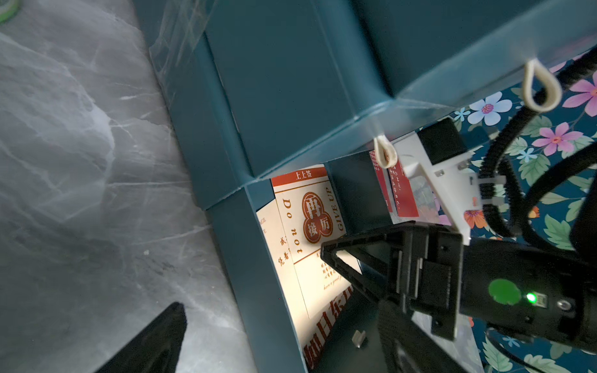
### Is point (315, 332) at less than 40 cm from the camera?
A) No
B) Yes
B)

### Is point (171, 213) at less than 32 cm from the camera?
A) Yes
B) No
A)

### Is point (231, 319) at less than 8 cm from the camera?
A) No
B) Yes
A)

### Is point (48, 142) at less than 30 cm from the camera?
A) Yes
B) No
A)

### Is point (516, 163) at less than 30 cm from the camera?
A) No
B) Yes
A)

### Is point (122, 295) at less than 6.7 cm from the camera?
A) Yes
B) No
B)

